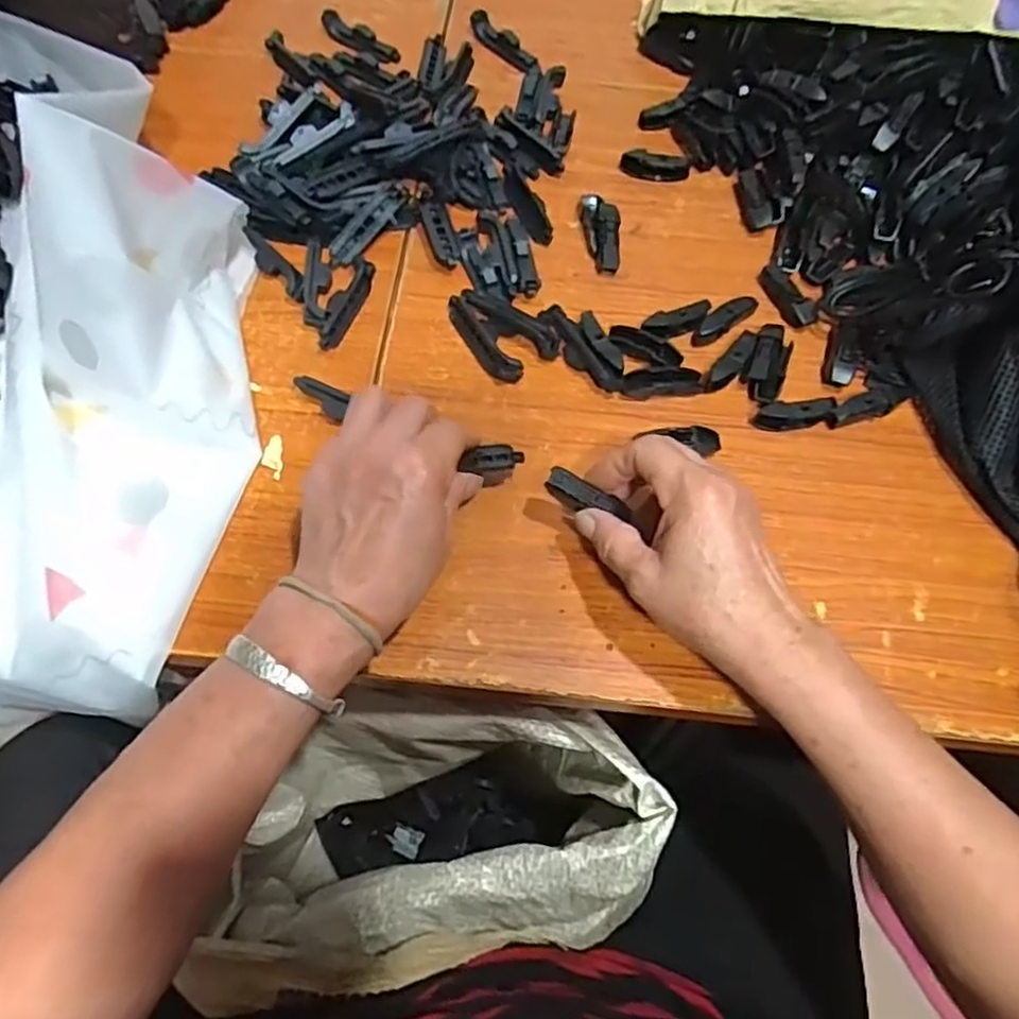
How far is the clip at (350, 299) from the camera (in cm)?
48.3
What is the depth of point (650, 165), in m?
0.541
